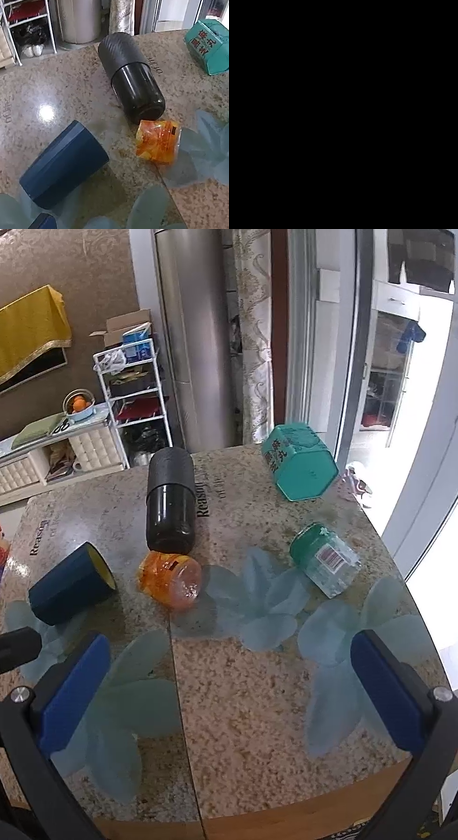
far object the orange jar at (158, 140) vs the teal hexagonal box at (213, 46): the teal hexagonal box
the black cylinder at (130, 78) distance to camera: 34.1cm
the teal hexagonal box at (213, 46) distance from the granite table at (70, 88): 29.2cm
